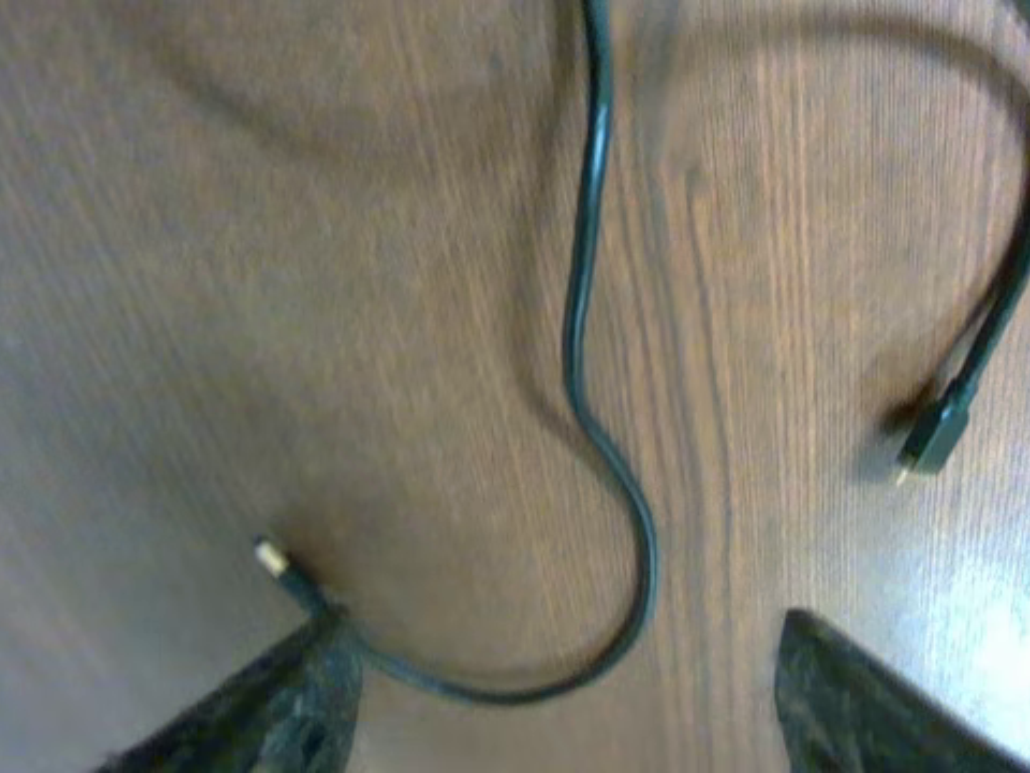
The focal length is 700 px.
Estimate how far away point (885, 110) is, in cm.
17.6
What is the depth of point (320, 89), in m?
0.188
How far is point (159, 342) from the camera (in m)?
0.228
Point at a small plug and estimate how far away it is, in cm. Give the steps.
Pixel: (940, 428)
Edge pixels: (912, 473), (962, 390)
Size in pixels = sqrt((962 - 912)^2 + (473 - 390)^2) = 97 px
Actual size: about 2.8 cm
Distance from the camera = focal length * actual size / size in pixels = 700 * 2.8 / 97 = 20.2 cm
